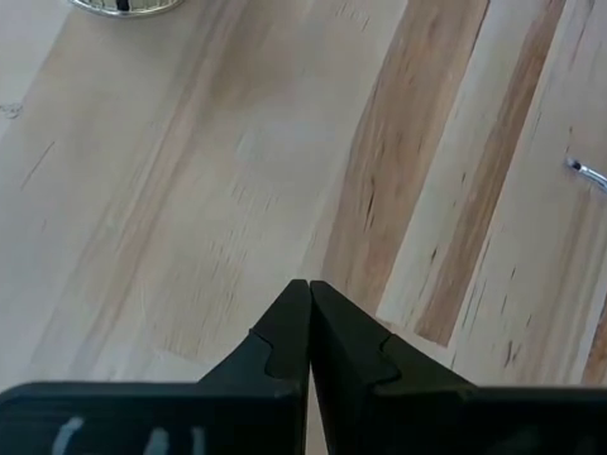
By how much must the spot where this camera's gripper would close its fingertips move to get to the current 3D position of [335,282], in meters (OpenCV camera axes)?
(0.012, 0.006, 0.085)

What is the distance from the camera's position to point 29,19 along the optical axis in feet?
0.526

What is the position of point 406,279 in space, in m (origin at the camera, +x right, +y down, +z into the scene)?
(0.050, 0.026, 0.205)

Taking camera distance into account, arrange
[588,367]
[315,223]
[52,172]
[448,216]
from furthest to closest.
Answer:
1. [588,367]
2. [448,216]
3. [315,223]
4. [52,172]

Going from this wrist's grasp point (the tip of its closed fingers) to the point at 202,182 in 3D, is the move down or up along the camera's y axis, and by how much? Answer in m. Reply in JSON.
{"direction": "up", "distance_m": 0.040}

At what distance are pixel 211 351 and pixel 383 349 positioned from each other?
12.3 centimetres

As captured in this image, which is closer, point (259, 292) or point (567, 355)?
point (259, 292)

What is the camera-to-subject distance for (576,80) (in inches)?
9.68

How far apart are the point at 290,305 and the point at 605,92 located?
0.262 meters

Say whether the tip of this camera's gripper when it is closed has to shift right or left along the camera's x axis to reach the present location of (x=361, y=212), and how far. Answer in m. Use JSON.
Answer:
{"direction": "right", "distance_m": 0.024}

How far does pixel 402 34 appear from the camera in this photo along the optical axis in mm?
213

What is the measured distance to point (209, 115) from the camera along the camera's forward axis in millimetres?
181

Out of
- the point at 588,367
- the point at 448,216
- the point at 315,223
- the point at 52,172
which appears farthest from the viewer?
the point at 588,367

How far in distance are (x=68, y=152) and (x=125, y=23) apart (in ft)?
0.201

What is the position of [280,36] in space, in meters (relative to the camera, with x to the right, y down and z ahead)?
(-0.011, -0.090, 0.193)

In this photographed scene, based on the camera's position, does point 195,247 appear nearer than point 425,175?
Yes

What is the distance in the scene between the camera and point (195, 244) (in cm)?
17.6

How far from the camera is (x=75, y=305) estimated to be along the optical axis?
6.28 inches

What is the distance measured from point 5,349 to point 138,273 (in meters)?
0.057

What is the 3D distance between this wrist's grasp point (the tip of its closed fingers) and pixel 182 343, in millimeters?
88

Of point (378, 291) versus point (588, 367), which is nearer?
point (378, 291)

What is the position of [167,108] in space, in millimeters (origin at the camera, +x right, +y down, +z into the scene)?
(-59, -52, 175)

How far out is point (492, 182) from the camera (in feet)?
0.736

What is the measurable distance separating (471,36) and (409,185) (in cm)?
9.1

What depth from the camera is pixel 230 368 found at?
61mm

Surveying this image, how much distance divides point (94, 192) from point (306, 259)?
0.316 feet

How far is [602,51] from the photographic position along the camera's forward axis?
0.830 feet
